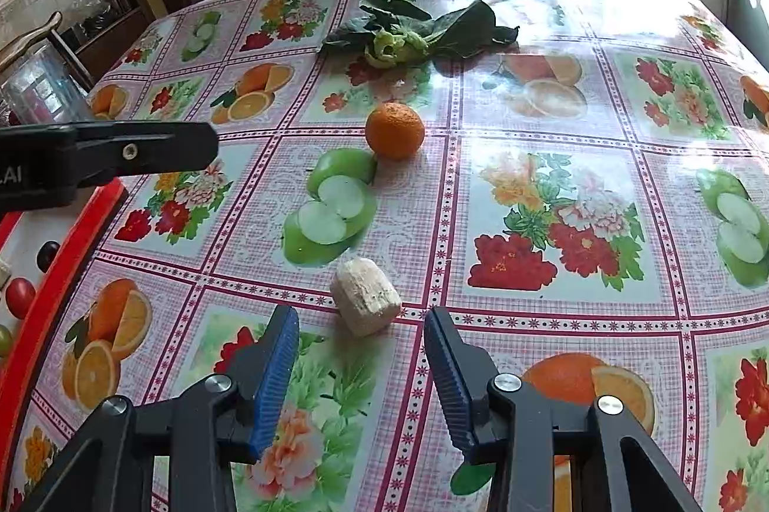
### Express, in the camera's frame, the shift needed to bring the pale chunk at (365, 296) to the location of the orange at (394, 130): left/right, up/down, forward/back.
Right by 18 millimeters; up by 79 millimeters; forward by 59 millimeters.

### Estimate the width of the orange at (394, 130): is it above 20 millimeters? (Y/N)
Y.

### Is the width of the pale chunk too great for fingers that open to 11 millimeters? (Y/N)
Y.

